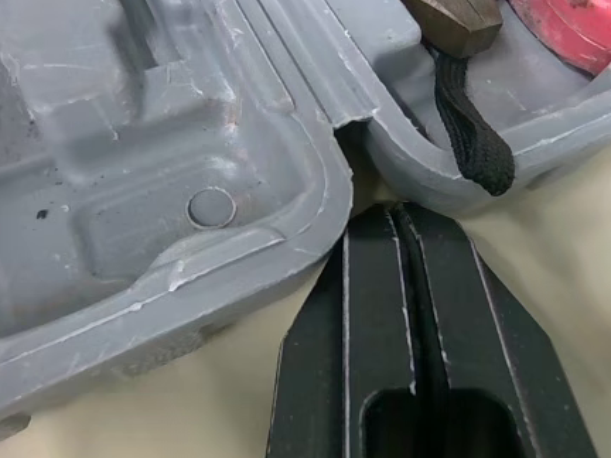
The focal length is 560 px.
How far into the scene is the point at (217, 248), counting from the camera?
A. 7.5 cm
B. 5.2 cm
A
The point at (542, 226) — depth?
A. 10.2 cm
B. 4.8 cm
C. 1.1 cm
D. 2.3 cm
A
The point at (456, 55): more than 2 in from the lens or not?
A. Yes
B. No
A
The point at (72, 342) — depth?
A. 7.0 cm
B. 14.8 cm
A
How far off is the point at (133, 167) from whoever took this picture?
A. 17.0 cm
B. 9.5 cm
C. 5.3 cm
B
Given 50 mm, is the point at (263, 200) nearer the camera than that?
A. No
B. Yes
A
